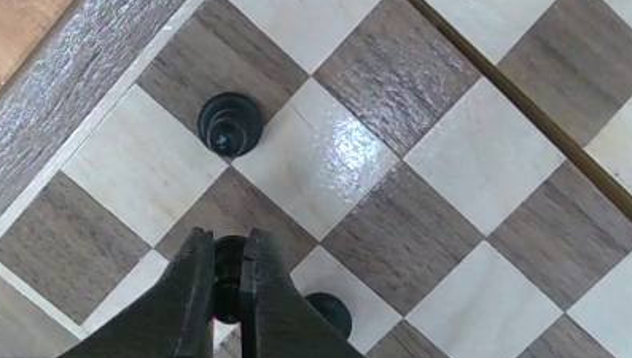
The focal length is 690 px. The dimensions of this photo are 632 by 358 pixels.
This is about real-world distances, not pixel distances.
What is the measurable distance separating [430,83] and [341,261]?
0.165ft

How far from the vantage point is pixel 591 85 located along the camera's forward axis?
0.171m

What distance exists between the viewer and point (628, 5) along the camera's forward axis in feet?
0.550

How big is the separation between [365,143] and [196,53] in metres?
0.047

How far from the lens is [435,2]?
163 millimetres

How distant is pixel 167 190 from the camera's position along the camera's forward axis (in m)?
0.170

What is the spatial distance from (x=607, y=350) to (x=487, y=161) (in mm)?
63

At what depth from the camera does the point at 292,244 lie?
17.6cm

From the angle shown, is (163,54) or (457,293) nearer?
(163,54)

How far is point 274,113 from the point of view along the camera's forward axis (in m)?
0.167

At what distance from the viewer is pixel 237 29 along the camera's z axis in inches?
6.36

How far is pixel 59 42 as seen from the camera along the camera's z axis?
0.159 m

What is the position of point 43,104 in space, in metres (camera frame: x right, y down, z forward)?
(-0.067, -0.018, 0.163)

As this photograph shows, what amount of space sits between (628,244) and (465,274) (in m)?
0.042

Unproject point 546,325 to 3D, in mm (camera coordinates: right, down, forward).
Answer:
(60, 38, 187)

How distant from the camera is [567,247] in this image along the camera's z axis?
0.596 ft

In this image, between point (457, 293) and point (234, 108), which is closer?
point (234, 108)

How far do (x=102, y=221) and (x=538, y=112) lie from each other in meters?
0.112

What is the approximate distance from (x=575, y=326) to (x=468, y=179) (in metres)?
0.051

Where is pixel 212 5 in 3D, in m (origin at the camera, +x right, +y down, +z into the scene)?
(-0.025, -0.041, 0.160)
